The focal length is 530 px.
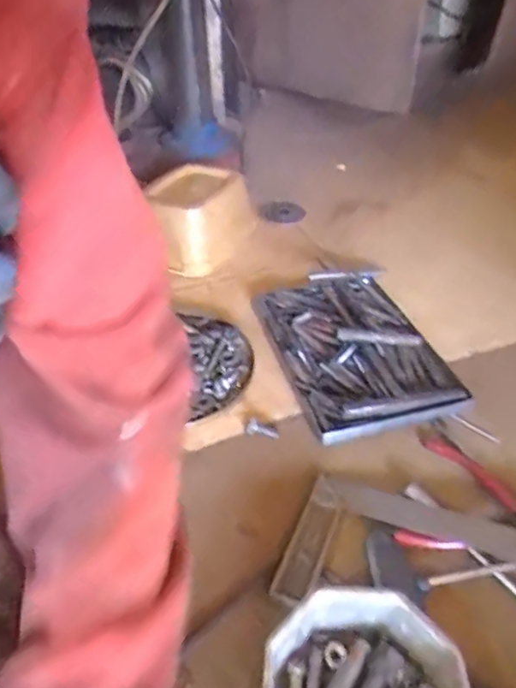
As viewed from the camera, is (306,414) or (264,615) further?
(306,414)

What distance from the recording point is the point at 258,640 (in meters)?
0.394

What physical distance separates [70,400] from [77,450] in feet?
0.086

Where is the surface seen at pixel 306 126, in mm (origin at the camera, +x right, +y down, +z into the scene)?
(100, -446, 1090)

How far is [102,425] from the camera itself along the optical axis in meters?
0.275

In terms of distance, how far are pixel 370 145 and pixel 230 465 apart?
0.682m

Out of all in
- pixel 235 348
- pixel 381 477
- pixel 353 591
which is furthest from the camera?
pixel 235 348

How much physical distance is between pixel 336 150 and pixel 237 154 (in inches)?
8.14

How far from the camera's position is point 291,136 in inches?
44.71

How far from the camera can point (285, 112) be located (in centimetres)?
114.5

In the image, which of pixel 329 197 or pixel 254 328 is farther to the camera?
pixel 329 197

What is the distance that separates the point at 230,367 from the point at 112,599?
338 millimetres

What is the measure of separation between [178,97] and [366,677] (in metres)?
0.877

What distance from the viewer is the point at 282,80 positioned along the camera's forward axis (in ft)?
3.885

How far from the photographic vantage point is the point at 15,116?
186 mm

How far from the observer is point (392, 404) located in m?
0.523

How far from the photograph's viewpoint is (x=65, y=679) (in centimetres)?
24.6

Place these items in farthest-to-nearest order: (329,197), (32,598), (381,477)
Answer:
(329,197) > (381,477) > (32,598)

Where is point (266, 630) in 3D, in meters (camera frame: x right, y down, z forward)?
(0.006, 0.212, 0.398)

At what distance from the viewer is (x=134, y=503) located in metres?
0.277

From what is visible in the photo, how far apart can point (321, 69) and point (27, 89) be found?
107.9 cm

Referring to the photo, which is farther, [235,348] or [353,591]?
[235,348]

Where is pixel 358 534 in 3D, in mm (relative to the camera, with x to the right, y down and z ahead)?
(84, 158, 446)
